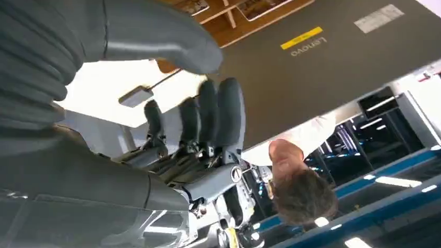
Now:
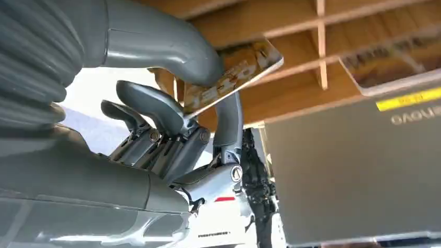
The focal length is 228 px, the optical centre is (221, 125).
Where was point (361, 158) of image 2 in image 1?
[276, 83]
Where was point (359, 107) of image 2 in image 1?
[270, 50]
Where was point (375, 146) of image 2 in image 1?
[283, 73]
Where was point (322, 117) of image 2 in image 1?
[247, 62]
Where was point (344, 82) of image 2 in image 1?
[245, 22]
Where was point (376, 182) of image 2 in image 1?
[287, 95]
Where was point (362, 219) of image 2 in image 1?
[282, 120]
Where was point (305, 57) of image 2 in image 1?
[217, 8]
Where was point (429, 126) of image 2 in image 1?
[312, 53]
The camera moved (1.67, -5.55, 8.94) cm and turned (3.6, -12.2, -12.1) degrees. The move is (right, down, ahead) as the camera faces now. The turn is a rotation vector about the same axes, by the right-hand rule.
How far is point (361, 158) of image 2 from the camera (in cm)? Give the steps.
Match in image 1: (276, 83)
Lens distortion: small
Without the rotation = (276, 83) rotated by (-3.6, 12.2, 12.1) degrees = (337, 113)
Parallax in y = 113 - 158 = -45 px
Pixels from centre = 113 - 125 = -12 px
Depth = (focal length · move down - pixels from centre · move ahead) / parallax = (228 · (-5.55) - (-12) · 8.94) / (-45) = (-1265.4 - (-107.28)) / (-45) = -1158.12 / (-45) = 25.7 cm
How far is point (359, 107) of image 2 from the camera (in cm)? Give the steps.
Match in image 1: (270, 50)
Lens distortion: small
Without the rotation = (270, 50) rotated by (-3.6, 12.2, 12.1) degrees = (337, 78)
Parallax in y = 78 - 107 = -29 px
Pixels from centre = 78 - 125 = -47 px
Depth = (focal length · move down - pixels from centre · move ahead) / parallax = (228 · (-5.55) - (-47) · 8.94) / (-29) = (-1265.4 - (-420.18)) / (-29) = -845.22 / (-29) = 29.1 cm
